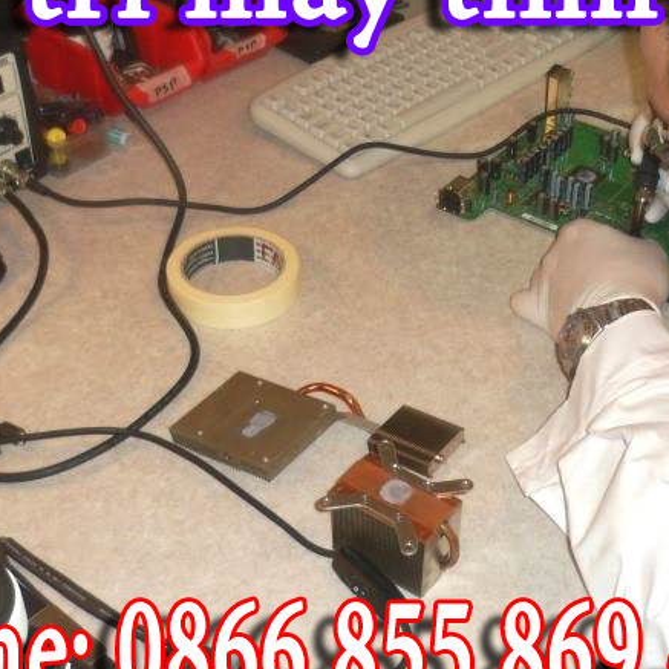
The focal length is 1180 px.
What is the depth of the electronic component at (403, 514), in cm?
72.1
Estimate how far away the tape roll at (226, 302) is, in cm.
89.6
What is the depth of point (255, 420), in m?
0.78
